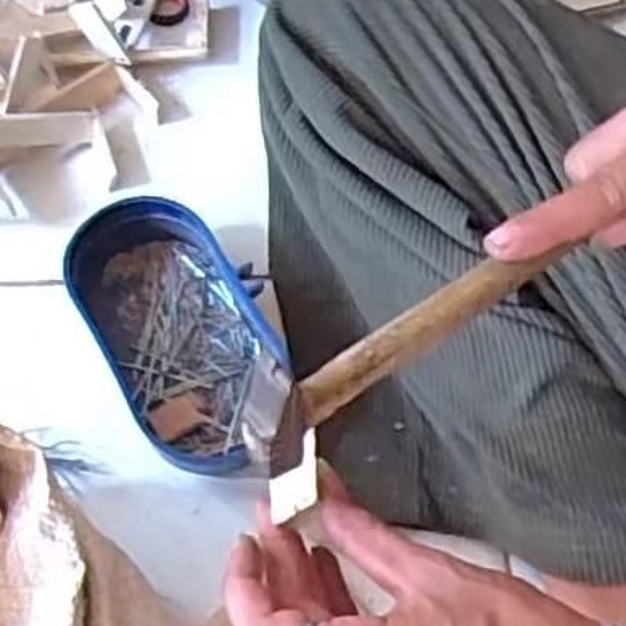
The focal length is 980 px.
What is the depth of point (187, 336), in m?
0.51
